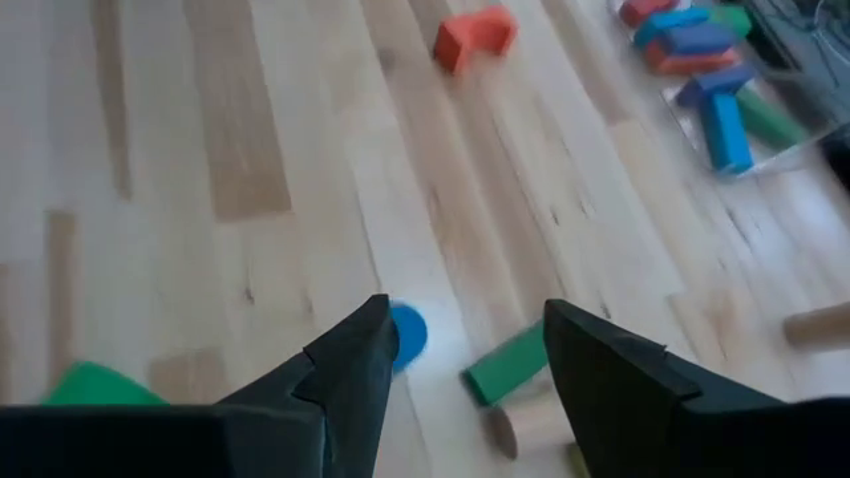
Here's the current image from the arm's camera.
Q: Looking through the wrist camera, on which side of the gripper would you not find the tan wooden cylinder at x=816, y=329: right or left?
A: left
Q: Numbering the items starting from the image's left edge, which gets number 1, the green bar block at x=509, y=365 or the tan wooden cylinder at x=816, y=329?
A: the green bar block
